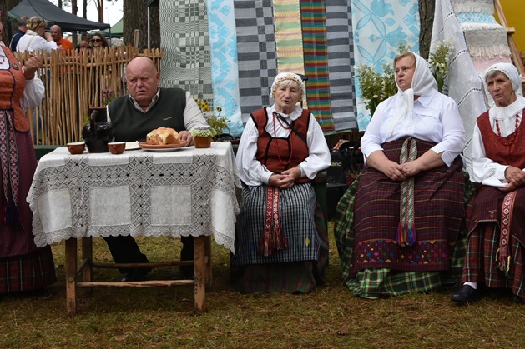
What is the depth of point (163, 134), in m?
4.340
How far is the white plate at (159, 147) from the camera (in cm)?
429.3
